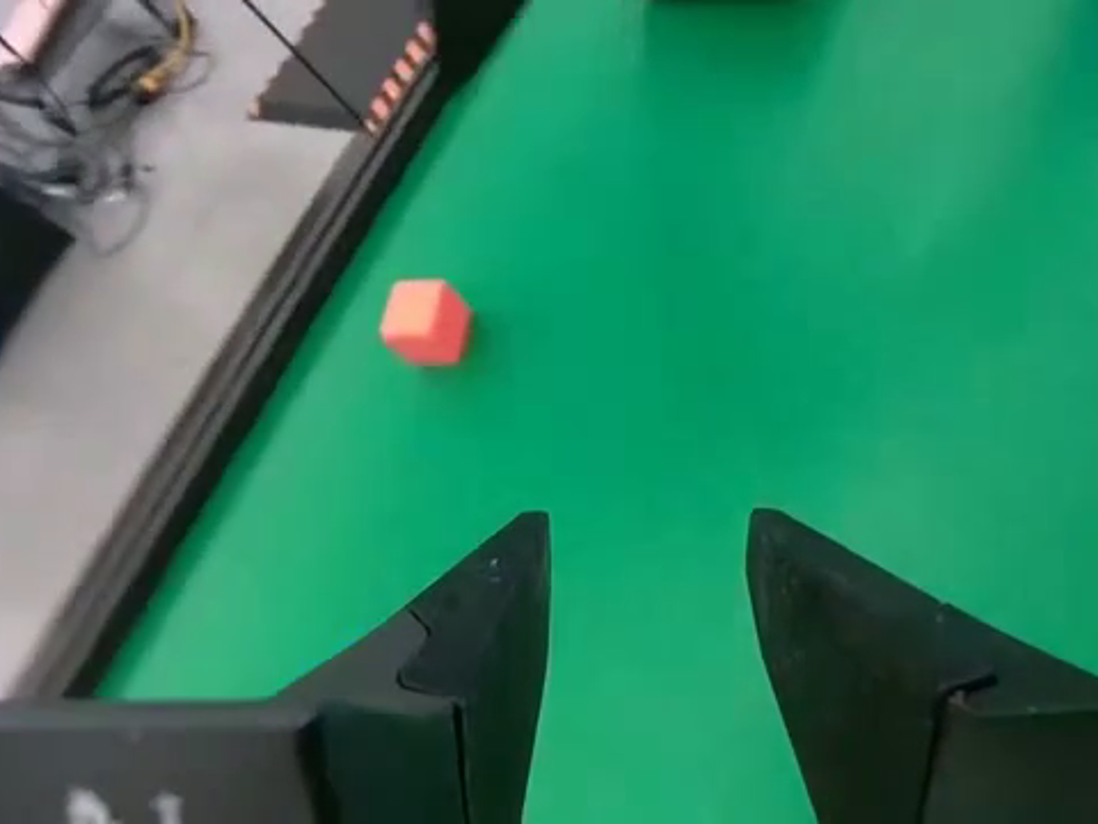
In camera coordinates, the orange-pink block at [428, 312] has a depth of 361 millimetres.
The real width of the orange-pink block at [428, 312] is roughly 40 millimetres.
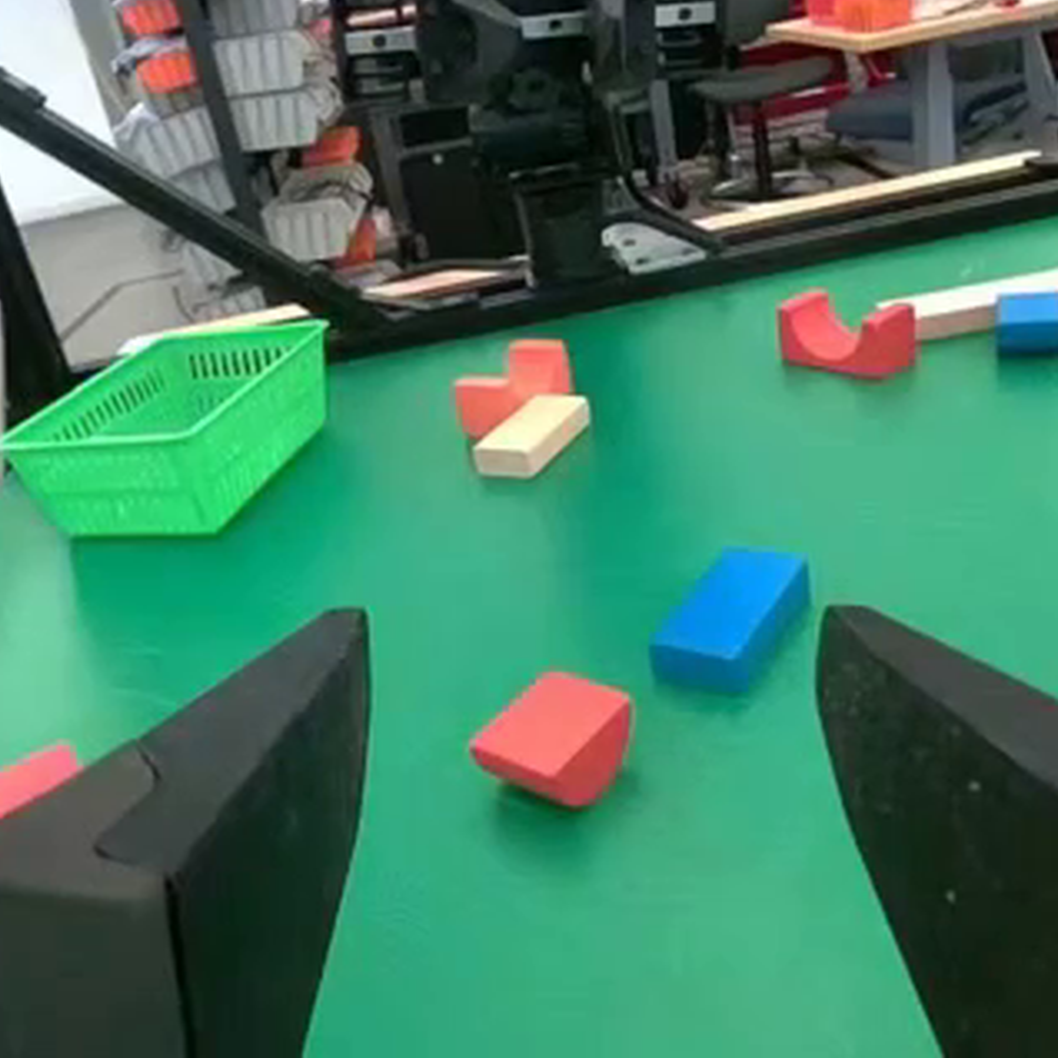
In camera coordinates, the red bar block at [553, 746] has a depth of 290 millimetres.
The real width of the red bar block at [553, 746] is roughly 36 millimetres.
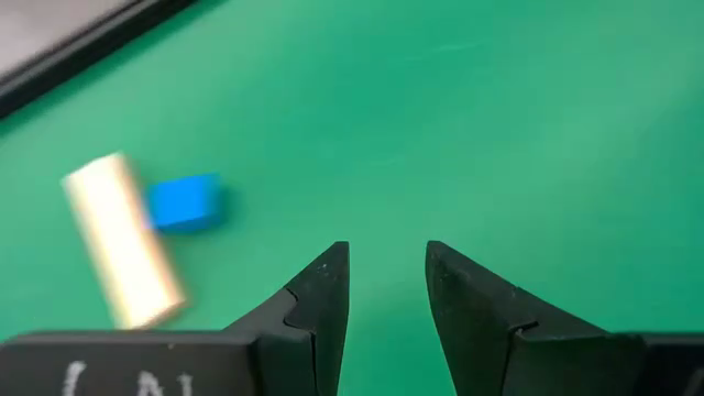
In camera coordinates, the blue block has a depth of 223 millimetres.
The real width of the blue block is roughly 41 millimetres.
